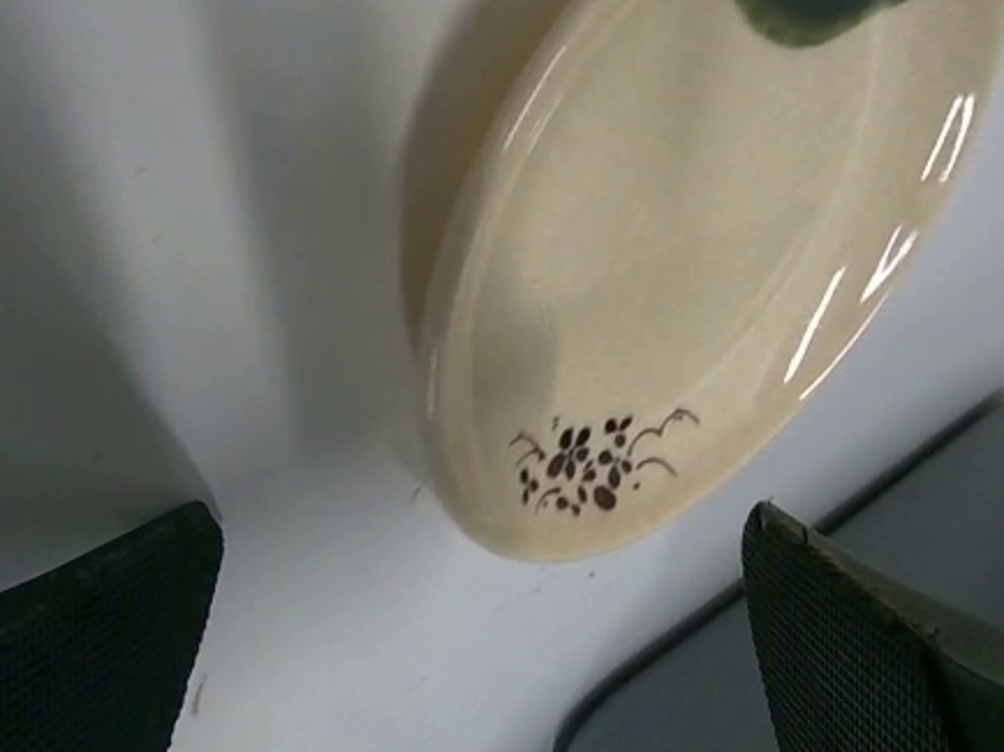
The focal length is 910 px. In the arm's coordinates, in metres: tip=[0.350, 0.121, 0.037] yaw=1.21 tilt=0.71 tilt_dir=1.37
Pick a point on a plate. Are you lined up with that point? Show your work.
Plate: at (711, 179)
Going straight down, the gripper lands at: (414, 458)
Offset right in the image ≈ 0.072 m
Offset up in the image ≈ 0.028 m
Image right, in the arm's axes = (cos(yaw), sin(yaw)) = (cos(1.21), sin(1.21)) = (0.353, 0.936)
Image up, in the arm's axes = (-sin(yaw), cos(yaw)) = (-0.936, 0.353)
Move = offset right · image right + offset up · image up = 0.072 · (0.353, 0.936) + 0.028 · (-0.936, 0.353) = (-0.001, 0.077) m
Goal = tip + move = (0.350, 0.121) + (-0.001, 0.077) = (0.349, 0.198) m
Length of the move = √((-0.001)² + 0.077²) = 0.077 m
Lined up (within 0.02 m)? 0.077 ≥ 0.02, so no
